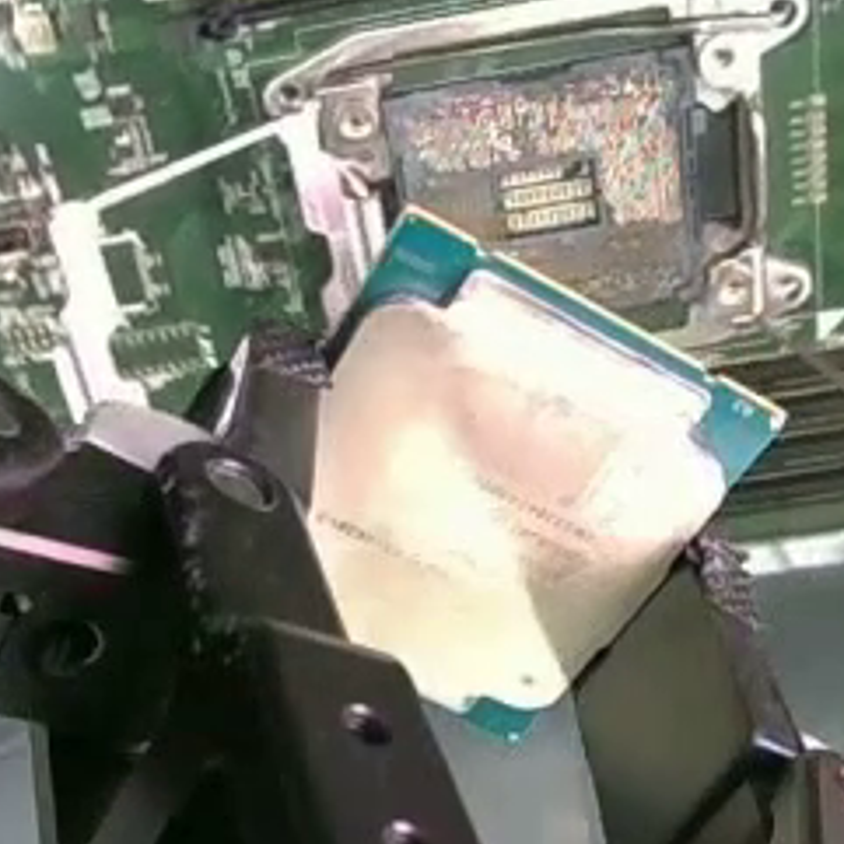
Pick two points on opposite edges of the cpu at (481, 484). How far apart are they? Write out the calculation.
Actual size ~ 4.1 cm
Endpoints: (324, 395), (656, 583)
Size in pixels = sqrt((656 - 324)**2 + (583 - 395)**2) = 382 px
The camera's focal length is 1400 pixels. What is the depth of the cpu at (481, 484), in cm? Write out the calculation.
Depth = focal length * actual size / size in pixels = 1400 * 4.1 / 382 = 15.0 cm
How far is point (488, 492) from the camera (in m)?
0.14
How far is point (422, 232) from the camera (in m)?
0.13
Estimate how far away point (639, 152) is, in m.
0.27
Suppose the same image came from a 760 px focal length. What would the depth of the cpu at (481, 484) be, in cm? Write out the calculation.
Depth = focal length * actual size / size in pixels = 760 * 4.1 / 382 = 8.2 cm
